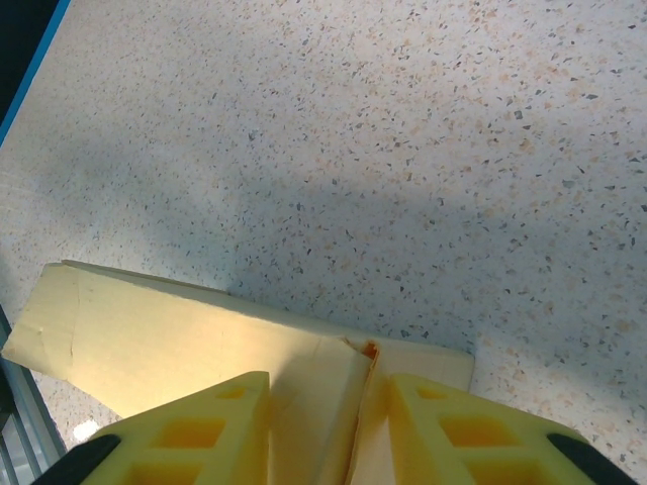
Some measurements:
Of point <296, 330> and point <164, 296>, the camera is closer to point <296, 330>.
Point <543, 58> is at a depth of 180 millimetres.
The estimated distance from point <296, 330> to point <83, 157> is 407 millimetres.
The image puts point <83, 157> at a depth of 402 millimetres.
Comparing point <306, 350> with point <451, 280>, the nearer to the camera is point <306, 350>.
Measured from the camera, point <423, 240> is 191 millimetres away.
